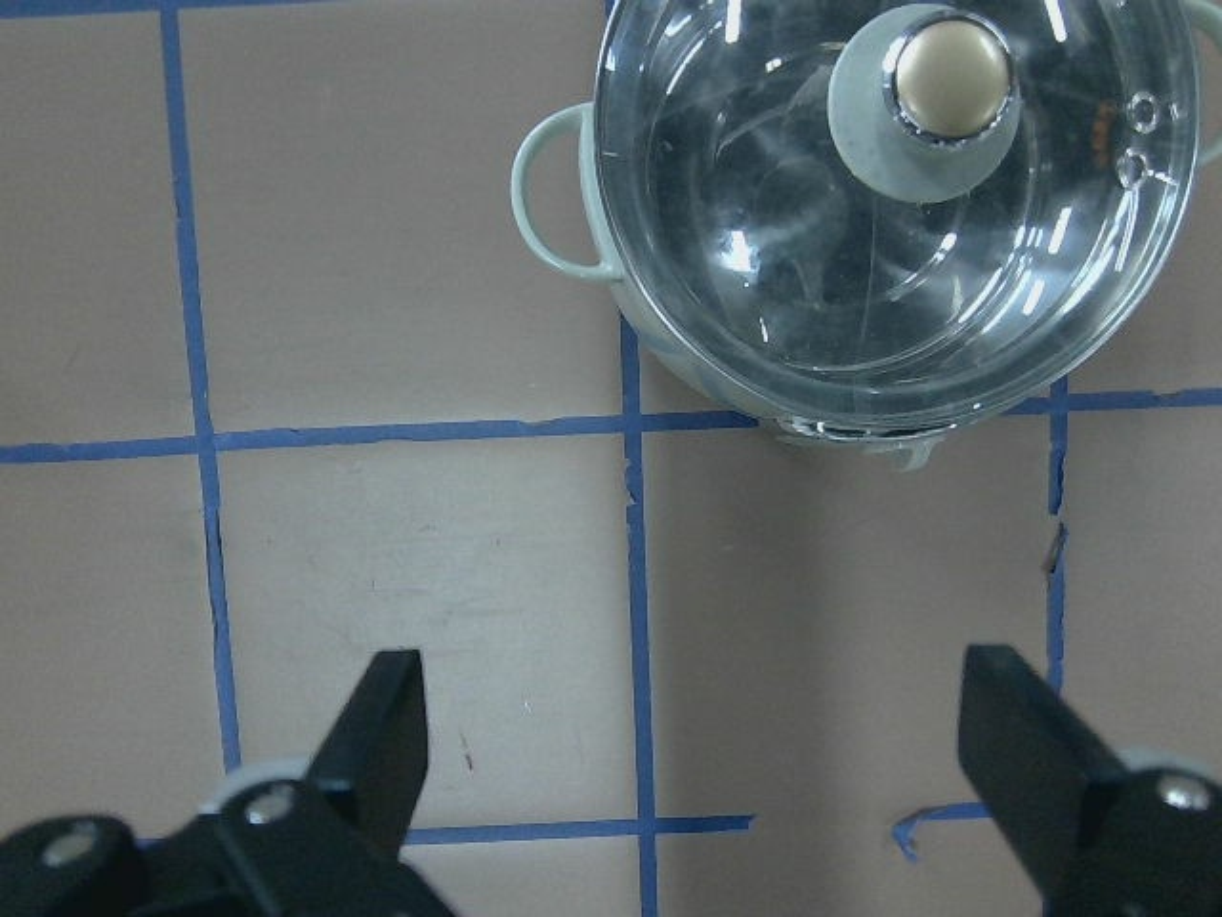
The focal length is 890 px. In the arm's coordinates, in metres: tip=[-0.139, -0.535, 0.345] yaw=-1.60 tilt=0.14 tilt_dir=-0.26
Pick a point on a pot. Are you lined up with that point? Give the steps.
Pot: at (871, 214)
Where the gripper would land: (643, 479)
Error right in the picture ≈ 0.111 m
Error up in the picture ≈ 0.134 m
Picture right, in the arm's axes = (cos(yaw), sin(yaw)) = (cos(-1.60), sin(-1.60)) = (-0.029, -1.000)
Picture up, in the arm's axes = (-sin(yaw), cos(yaw)) = (1.000, -0.029)
Move = error right · picture right + error up · picture up = 0.111 · (-0.029, -1.000) + 0.134 · (1.000, -0.029) = (0.131, -0.115) m
New position = tip + move = (-0.139, -0.535) + (0.131, -0.115) = (-0.008, -0.650) m
Length of the move = √(0.131² + (-0.115)²) = 0.174 m
Lined up (within 0.02 m)? 0.174 ≥ 0.02, so no
